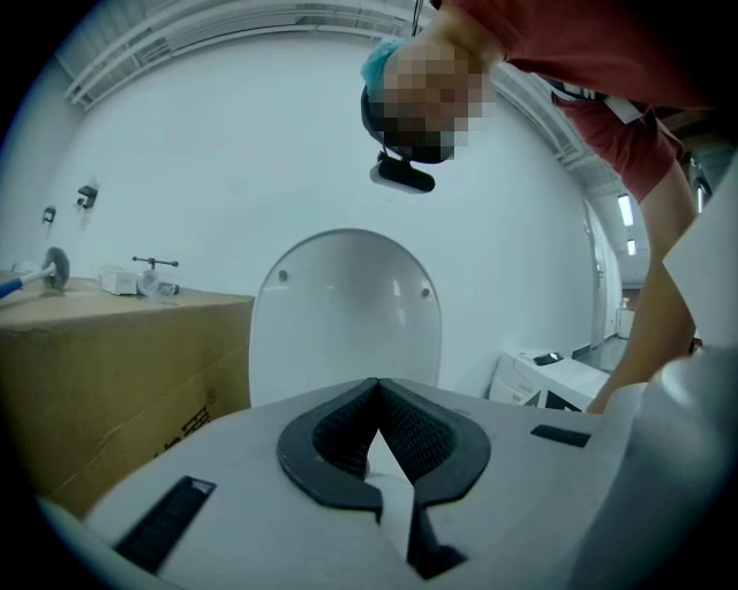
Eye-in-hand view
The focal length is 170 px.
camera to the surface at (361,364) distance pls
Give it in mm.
304 millimetres from the camera.
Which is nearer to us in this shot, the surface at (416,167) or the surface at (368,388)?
The surface at (368,388) is in front.
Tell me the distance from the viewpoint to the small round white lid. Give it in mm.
This image doesn't seem to have a small round white lid in it.
